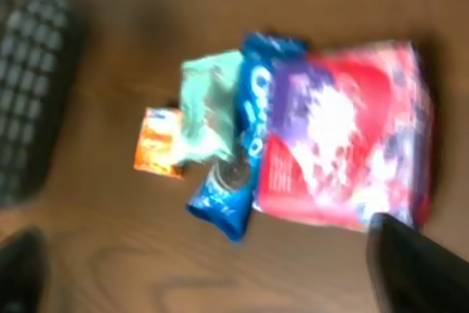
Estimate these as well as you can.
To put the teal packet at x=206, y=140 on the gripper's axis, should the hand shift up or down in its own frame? down
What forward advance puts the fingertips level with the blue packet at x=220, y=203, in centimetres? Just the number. 23.5
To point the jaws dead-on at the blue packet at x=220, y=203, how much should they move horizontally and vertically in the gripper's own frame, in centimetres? right by 1.9; down by 16.8
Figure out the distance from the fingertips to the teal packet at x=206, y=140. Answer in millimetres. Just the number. 296
